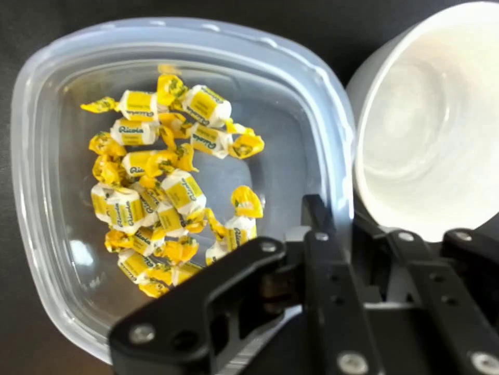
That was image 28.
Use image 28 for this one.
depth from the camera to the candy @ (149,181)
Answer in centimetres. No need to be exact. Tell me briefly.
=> Looks like 19 cm.
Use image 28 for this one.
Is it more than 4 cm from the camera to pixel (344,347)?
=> Yes
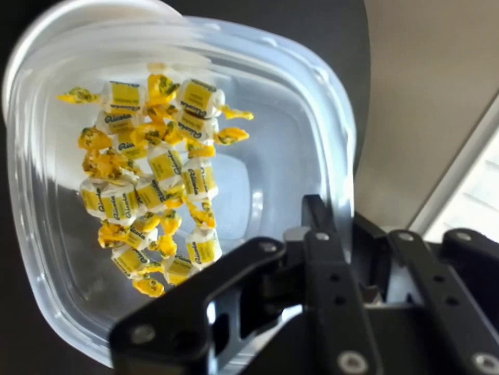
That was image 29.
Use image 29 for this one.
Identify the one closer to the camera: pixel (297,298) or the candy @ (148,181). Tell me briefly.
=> Pixel (297,298), it seems.
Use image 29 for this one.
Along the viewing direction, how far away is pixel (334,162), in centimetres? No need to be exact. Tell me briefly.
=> I'd estimate 16 cm.
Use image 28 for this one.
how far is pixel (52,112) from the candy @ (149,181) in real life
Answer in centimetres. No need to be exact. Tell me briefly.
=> Around 6 cm.
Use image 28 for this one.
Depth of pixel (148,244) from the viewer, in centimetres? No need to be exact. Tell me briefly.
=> 20 cm or so.
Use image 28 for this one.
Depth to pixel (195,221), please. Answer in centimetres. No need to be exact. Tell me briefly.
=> 20 cm, roughly.
